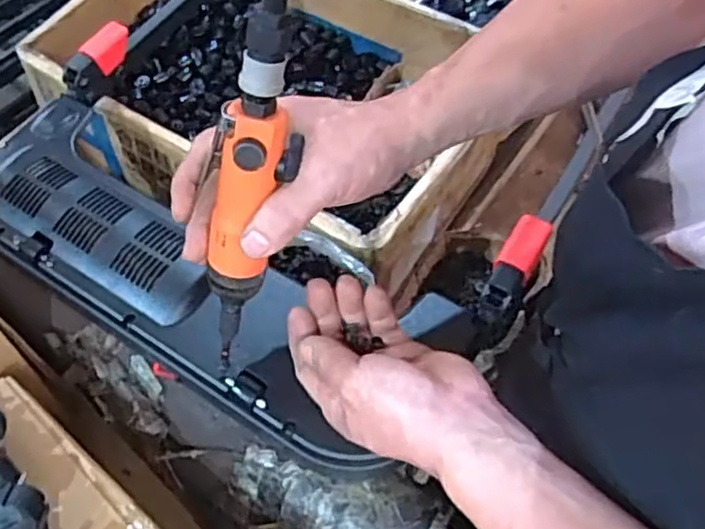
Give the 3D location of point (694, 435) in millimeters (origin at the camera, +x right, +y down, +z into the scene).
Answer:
(159, 80, 371)

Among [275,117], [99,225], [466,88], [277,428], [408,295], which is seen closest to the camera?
[275,117]

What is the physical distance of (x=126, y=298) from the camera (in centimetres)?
57.6

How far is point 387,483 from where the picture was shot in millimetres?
566

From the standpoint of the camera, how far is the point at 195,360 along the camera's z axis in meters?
0.559

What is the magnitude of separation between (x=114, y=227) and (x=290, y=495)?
0.878ft

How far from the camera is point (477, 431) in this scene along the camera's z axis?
0.444 m

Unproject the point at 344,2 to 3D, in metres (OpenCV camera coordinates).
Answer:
(-0.012, -0.344, 0.928)

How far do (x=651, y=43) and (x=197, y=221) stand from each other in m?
0.314

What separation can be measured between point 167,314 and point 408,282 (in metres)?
0.344

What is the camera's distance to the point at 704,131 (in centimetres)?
37.7

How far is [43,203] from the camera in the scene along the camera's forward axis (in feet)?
2.026

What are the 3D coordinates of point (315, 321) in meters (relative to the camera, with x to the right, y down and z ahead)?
(-0.029, 0.042, 0.528)

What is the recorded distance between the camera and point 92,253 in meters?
0.592

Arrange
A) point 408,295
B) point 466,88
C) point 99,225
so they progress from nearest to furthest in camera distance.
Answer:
point 466,88 → point 99,225 → point 408,295

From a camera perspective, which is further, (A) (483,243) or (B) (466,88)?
(A) (483,243)

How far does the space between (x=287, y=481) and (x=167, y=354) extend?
0.136 metres

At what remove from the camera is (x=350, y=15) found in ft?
3.097

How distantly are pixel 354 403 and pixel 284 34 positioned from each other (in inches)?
9.15

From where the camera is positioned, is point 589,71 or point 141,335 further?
point 141,335

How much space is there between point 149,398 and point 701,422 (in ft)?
1.326

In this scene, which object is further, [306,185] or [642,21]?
[642,21]

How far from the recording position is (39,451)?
19.65 inches
